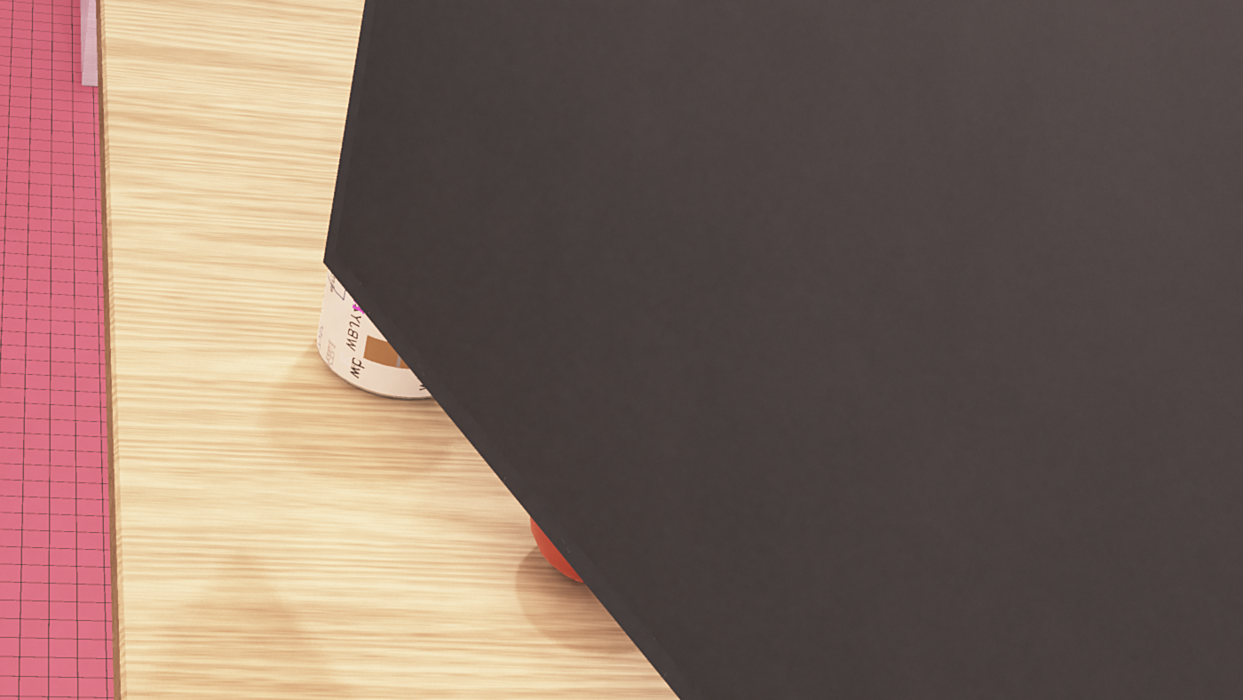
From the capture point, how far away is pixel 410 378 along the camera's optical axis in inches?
41.18

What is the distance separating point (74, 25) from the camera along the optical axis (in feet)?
10.058

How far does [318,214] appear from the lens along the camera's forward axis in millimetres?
1173

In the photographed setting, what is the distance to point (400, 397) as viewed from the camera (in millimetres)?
1051

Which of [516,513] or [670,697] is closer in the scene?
[670,697]

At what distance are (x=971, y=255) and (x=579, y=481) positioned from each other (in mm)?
226

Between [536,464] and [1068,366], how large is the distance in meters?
0.276

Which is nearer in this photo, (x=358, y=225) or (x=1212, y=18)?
(x=1212, y=18)

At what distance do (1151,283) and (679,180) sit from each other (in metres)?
0.198

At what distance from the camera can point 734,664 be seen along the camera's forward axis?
745 mm

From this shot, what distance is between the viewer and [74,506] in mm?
2273

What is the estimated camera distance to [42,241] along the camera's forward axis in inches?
103.86

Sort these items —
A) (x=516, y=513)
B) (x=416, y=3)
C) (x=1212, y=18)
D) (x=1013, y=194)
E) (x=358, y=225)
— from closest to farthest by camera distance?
(x=1212, y=18)
(x=1013, y=194)
(x=416, y=3)
(x=358, y=225)
(x=516, y=513)

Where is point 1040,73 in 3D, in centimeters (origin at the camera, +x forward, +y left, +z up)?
(59.0, -10.5, 7.0)

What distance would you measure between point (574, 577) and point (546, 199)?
21.9 centimetres

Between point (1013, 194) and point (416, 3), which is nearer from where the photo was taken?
point (1013, 194)

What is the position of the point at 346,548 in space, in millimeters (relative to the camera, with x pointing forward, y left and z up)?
(964, 113, -82)

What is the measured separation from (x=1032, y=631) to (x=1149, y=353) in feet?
0.302

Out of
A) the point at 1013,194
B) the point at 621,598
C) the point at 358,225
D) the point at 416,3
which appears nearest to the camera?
the point at 1013,194

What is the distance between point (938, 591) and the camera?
0.654 meters

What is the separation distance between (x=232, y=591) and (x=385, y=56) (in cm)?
22.2

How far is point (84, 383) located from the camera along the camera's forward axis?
2.438 meters

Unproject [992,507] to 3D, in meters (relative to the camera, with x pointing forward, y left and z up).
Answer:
(0.630, -0.100, -0.042)
